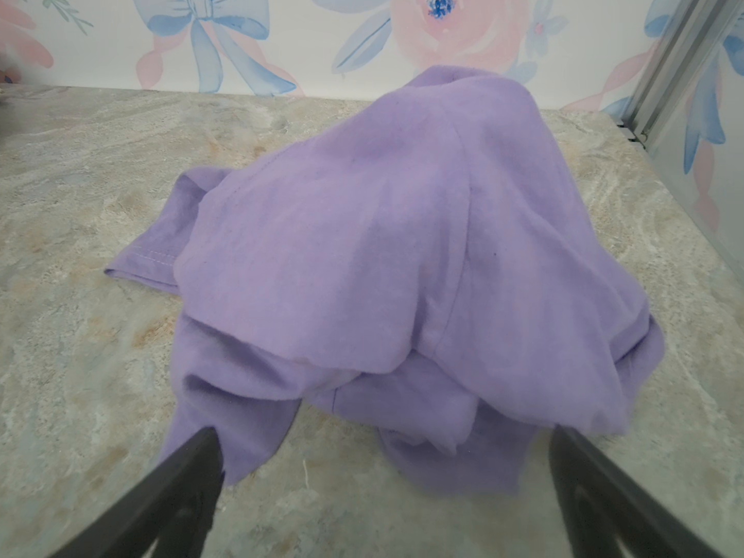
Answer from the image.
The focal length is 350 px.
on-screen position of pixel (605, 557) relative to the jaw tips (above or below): Below.
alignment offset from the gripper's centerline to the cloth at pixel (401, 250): 1cm right / 3cm up.
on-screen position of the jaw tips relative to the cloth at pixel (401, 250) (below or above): Below.
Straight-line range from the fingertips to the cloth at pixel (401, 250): 6cm.
